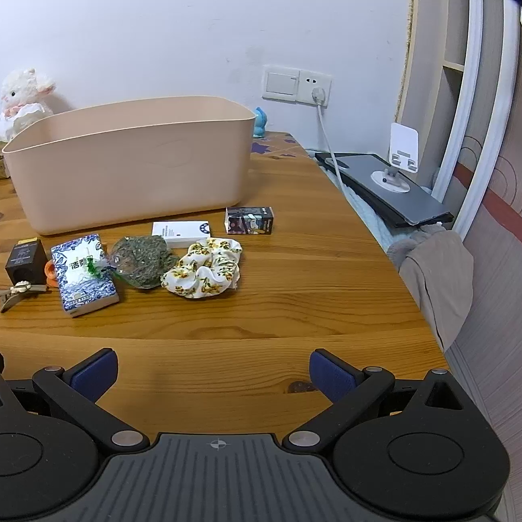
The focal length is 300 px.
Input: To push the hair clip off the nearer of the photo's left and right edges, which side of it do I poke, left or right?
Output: right
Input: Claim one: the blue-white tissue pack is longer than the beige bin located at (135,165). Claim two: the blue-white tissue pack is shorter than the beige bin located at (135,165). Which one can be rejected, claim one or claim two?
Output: claim one
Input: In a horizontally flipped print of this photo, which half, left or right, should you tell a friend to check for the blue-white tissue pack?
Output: right
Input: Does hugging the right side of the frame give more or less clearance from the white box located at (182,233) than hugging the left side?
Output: more
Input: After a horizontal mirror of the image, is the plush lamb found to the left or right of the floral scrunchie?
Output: right
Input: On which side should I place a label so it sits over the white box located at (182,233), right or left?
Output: left
